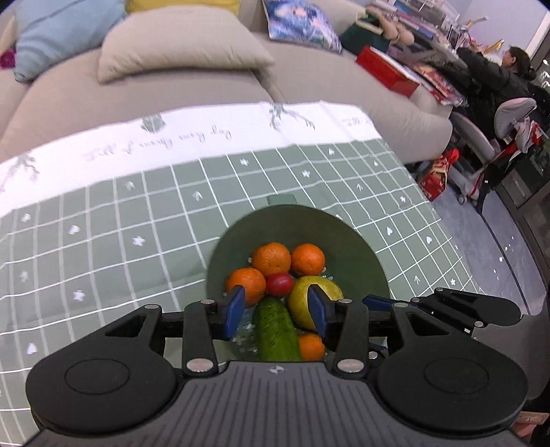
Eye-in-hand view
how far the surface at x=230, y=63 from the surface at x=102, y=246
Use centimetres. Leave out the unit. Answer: 52.1
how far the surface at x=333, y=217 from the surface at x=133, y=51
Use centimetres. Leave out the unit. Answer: 58.3
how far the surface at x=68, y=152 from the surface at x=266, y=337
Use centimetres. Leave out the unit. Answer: 44.7
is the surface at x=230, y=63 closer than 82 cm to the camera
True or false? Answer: true
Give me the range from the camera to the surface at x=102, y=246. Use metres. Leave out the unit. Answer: 0.275
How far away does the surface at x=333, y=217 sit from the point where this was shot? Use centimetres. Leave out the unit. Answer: 29.4
